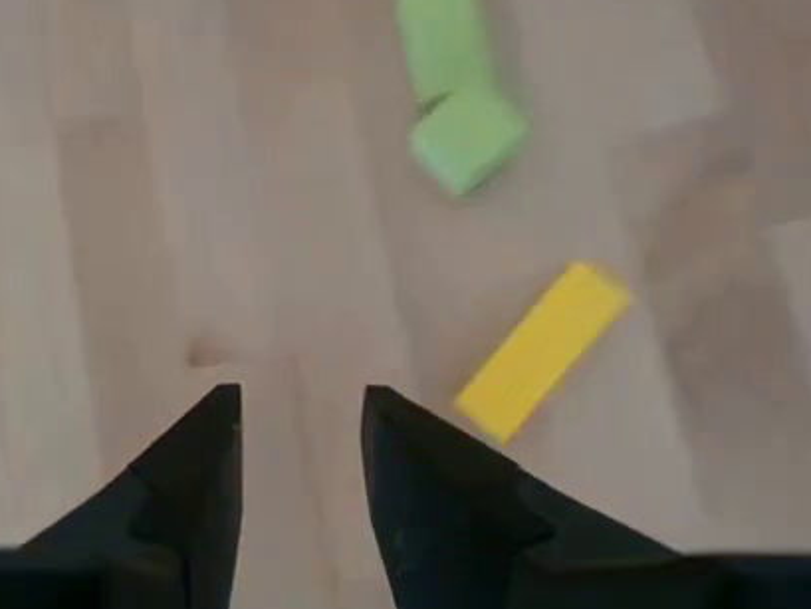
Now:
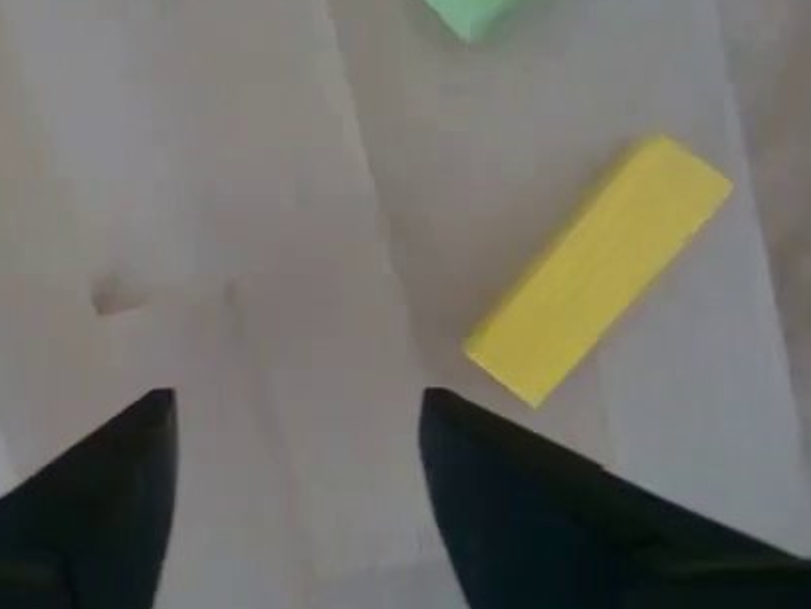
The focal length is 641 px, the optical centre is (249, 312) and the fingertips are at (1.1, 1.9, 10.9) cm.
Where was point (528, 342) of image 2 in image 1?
[497, 394]
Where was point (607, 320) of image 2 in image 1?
[551, 381]
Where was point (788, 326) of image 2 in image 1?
[678, 393]
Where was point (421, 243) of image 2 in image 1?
[424, 327]
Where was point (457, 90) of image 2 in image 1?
[451, 229]
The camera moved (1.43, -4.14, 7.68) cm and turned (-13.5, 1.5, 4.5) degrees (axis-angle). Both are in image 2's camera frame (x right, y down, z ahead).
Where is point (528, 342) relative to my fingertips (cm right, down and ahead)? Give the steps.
Same point in image 1: (497, 394)
Lens distortion: small
Without the rotation = (497, 394) rotated by (13.5, -1.5, -4.5) degrees = (478, 223)
Shift in y = 223 − 342 = -119 px
Pixels from centre = 223 − 312 = -89 px
Depth = (focal length × move down − pixels from centre × move ahead) / shift = (641 × (-4.14) − (-89) × 7.68) / (-119) = (-2653.74 − (-683.52)) / (-119) = -1970.22 / (-119) = 16.6 cm
Right of the camera = (x − centre x) × depth / focal length = (528 − 249) × 16.6 / 641 = 7.2 cm
Down from the camera = (y − centre y) × depth / focal length = (342 − 312) × 16.6 / 641 = 0.8 cm
From the fingertips = (right, down, depth) − fingertips = (7.2, 0.8, 16.6) − (1.1, 1.9, 10.9) = (6.1, -1.1, 5.7) cm
Between the fingers? no
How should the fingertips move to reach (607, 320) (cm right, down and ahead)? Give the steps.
Same point in image 1: (551, 381)
Lens distortion: small
Without the rotation = (551, 381) rotated by (13.5, -1.5, -4.5) degrees = (531, 206)
Shift in y = 206 − 320 = -114 px
Pixels from centre = 206 − 312 = -106 px
Depth = (focal length × move down − pixels from centre × move ahead) / shift = (641 × (-4.14) − (-106) × 7.68) / (-114) = (-2653.74 − (-814.08)) / (-114) = -1839.66 / (-114) = 16.1 cm
Right of the camera = (x − centre x) × depth / focal length = (607 − 249) × 16.1 / 641 = 9.0 cm
Down from the camera = (y − centre y) × depth / focal length = (320 − 312) × 16.1 / 641 = 0.2 cm
From the fingertips = (right, down, depth) − fingertips = (9.0, 0.2, 16.1) − (1.1, 1.9, 10.9) = (7.9, -1.7, 5.2) cm
Between the fingers? no
